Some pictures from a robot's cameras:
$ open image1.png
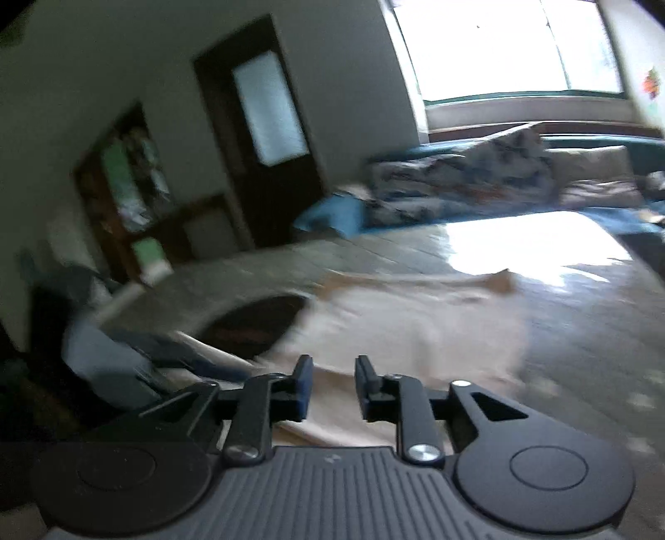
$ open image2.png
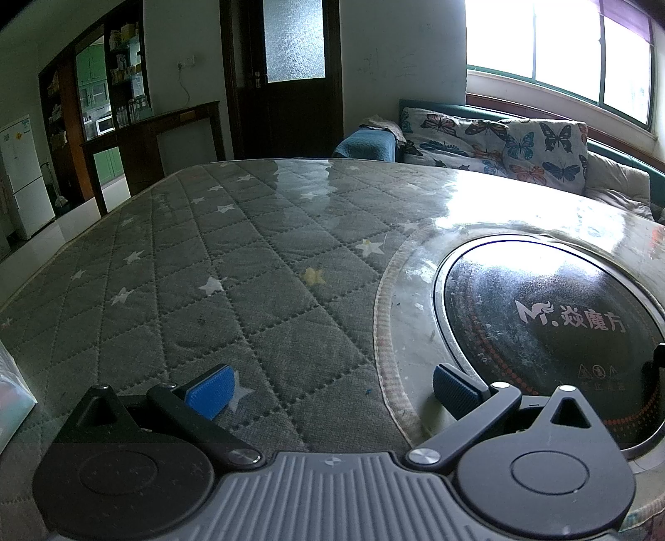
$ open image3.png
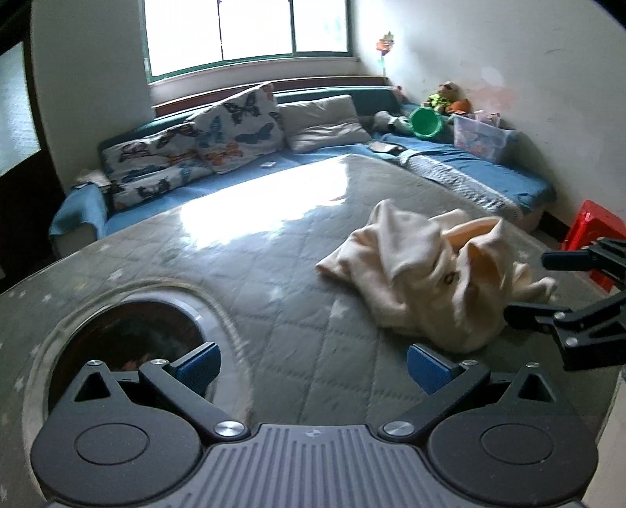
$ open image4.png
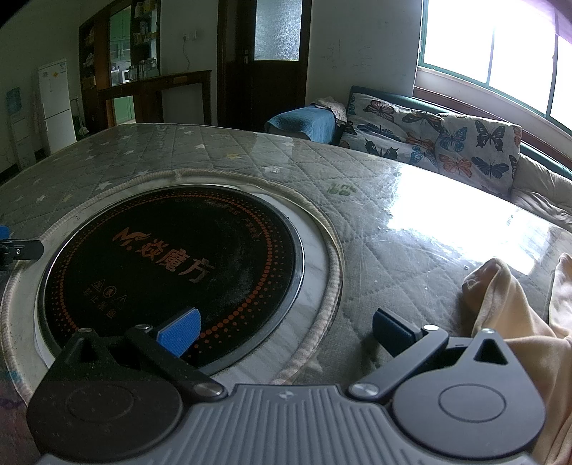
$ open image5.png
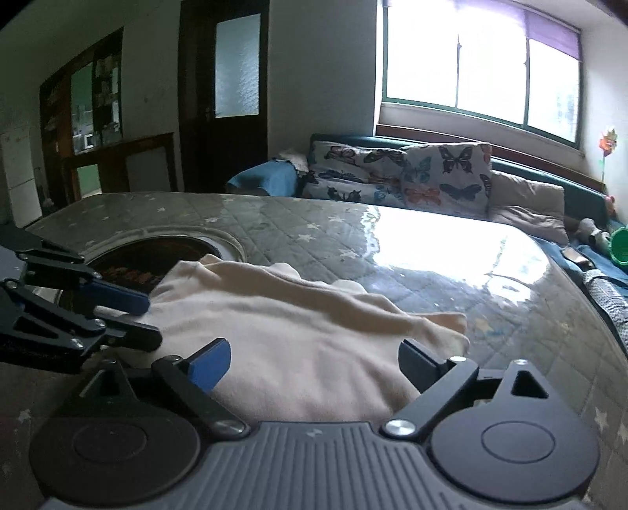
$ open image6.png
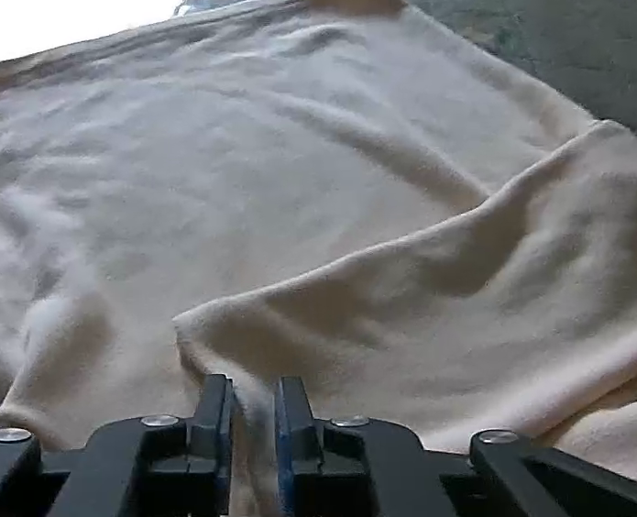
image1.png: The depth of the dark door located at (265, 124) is 8.1 feet.
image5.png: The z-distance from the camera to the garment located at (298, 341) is 0.7 feet.
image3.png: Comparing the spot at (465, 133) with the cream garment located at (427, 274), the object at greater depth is the spot at (465, 133).
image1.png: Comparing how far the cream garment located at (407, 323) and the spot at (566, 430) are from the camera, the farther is the cream garment located at (407, 323).
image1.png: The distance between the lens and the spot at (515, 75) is 5.9 feet.
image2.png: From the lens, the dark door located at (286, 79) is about 6.7 feet away.
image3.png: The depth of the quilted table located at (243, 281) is 1.1 feet.
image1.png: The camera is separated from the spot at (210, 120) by 7.3 feet.
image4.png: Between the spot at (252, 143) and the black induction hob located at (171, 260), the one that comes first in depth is the black induction hob located at (171, 260).
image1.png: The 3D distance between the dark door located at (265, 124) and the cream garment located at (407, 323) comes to 8.8 feet.
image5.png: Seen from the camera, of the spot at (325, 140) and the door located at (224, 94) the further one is the door located at (224, 94).
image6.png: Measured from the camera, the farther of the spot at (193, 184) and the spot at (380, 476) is the spot at (193, 184).
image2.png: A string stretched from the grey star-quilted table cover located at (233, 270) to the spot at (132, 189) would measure 10.5 feet.
